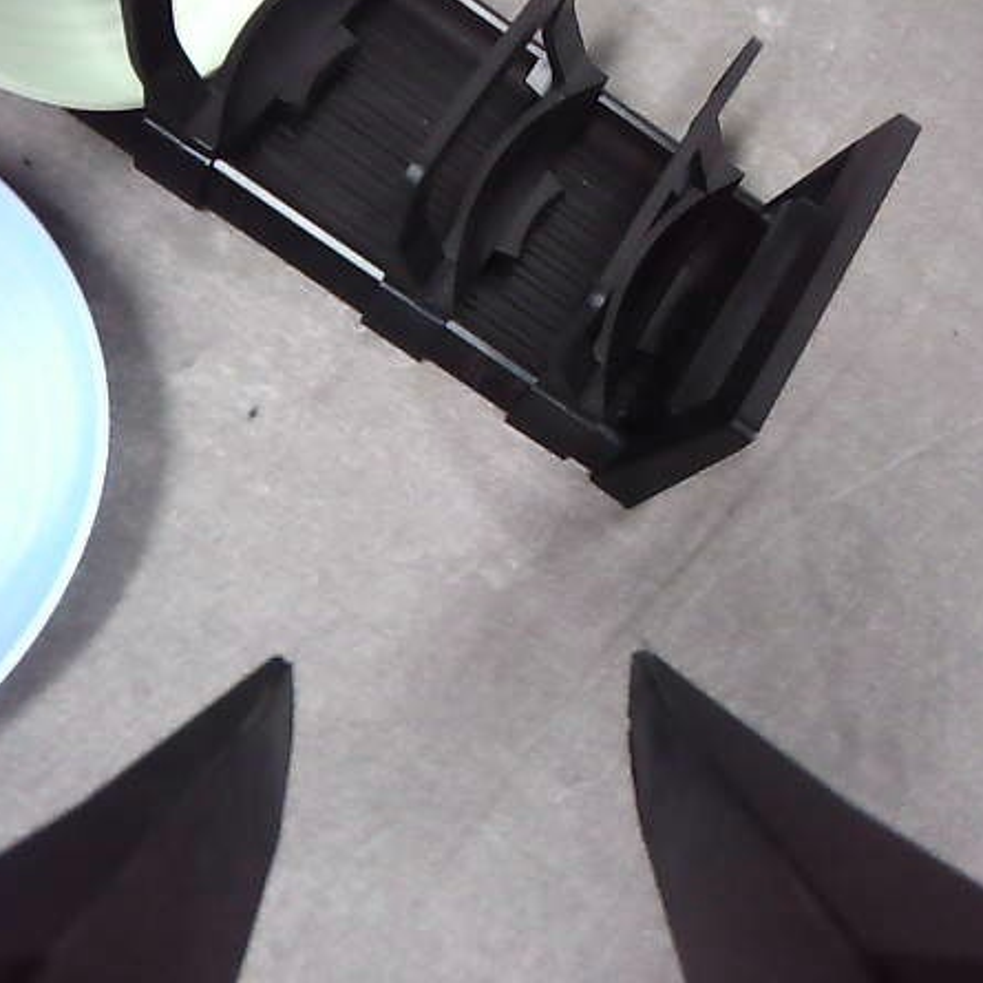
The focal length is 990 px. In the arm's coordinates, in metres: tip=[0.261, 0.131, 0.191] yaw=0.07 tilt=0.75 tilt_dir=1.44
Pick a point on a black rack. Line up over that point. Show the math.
Black rack: at (434, 155)
Spot straight below the gripper: (344, 763)
Error right in the image ≈ 0.007 m
Error up in the image ≈ 0.141 m
Image right, in the arm's axes = (cos(yaw), sin(yaw)) = (cos(0.07), sin(0.07)) = (0.998, 0.070)
Image up, in the arm's axes = (-sin(yaw), cos(yaw)) = (-0.070, 0.998)
Move = error right · image right + error up · image up = 0.007 · (0.998, 0.070) + 0.141 · (-0.070, 0.998) = (-0.003, 0.141) m
Target = tip + move = (0.261, 0.131) + (-0.003, 0.141) = (0.258, 0.272) m
Distance to move = √((-0.003)² + 0.141²) = 0.141 m
Already lined up (within 0.02 m)? 0.141 ≥ 0.02, so no
